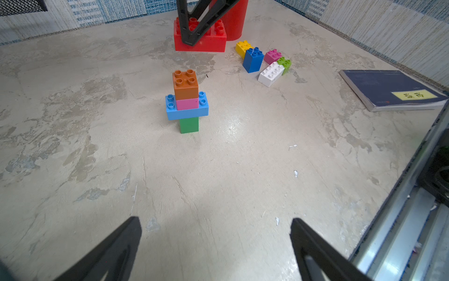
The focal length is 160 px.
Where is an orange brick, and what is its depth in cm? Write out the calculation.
Position in the image: (184, 79)
Edges: (173, 85), (197, 83)
Size in the image = √((197 - 173)² + (85 - 83)²) = 24 px
Physical size ≈ 3.0 cm
Depth = focal length × physical size / size in the image = 160 × 3.0 / 24 = 20.0 cm
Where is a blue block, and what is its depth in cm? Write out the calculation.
Position in the image: (253, 60)
Edges: (244, 57), (261, 62)
Size in the image = √((261 - 244)² + (62 - 57)²) = 18 px
Physical size ≈ 4.1 cm
Depth = focal length × physical size / size in the image = 160 × 4.1 / 18 = 36.4 cm
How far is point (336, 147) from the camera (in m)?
0.288
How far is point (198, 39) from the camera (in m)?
0.186
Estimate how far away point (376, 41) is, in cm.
51.0
